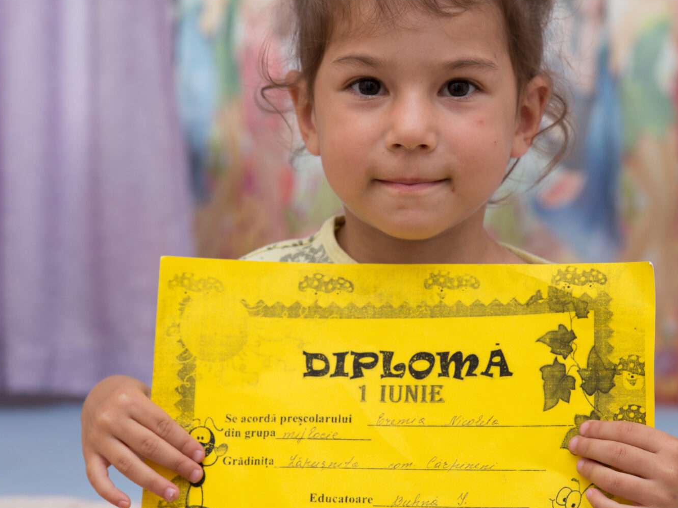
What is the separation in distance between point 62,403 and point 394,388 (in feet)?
5.31

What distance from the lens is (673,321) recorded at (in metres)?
2.06

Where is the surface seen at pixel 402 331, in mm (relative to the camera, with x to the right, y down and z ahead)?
(46, 56, 743)

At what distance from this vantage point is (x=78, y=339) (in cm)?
213

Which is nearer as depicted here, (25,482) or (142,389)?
(142,389)

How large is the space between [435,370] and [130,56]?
152 centimetres

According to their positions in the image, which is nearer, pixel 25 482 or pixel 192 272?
pixel 192 272

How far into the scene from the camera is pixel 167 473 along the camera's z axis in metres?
0.73

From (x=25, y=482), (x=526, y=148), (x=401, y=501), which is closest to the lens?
(x=401, y=501)

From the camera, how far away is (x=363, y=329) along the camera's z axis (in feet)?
2.44

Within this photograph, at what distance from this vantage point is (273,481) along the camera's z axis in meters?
0.72

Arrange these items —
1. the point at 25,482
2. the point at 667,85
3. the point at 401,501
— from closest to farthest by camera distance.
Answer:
1. the point at 401,501
2. the point at 25,482
3. the point at 667,85

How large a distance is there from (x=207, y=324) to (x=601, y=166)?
1.45m

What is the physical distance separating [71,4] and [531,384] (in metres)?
1.65

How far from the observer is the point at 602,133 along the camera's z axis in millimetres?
2037

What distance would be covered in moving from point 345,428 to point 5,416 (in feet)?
5.02

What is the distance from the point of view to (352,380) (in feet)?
2.40

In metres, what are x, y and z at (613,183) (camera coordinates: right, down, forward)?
(0.54, -0.14, 2.04)

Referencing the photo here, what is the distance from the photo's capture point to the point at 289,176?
6.88ft

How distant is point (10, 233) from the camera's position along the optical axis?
2108 millimetres

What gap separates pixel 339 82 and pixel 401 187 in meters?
0.10

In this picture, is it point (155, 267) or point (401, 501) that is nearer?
point (401, 501)

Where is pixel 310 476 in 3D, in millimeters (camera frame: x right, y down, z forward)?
(-19, 153, 716)
